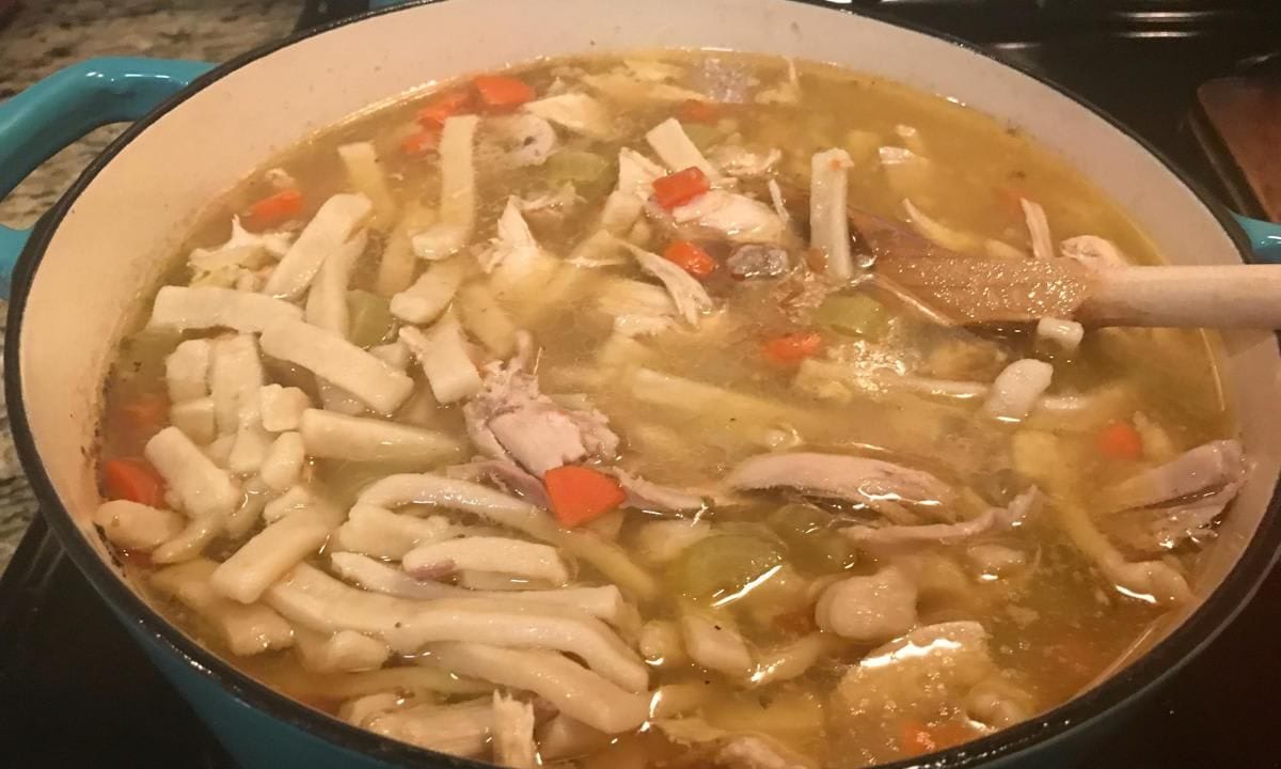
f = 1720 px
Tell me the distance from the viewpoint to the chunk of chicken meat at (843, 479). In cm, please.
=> 40
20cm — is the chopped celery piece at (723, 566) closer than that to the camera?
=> no
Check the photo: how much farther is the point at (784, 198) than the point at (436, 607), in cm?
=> 13
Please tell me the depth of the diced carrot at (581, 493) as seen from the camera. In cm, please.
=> 40
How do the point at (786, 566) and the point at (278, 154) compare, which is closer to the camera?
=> point at (786, 566)
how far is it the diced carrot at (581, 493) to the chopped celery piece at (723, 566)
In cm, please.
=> 4
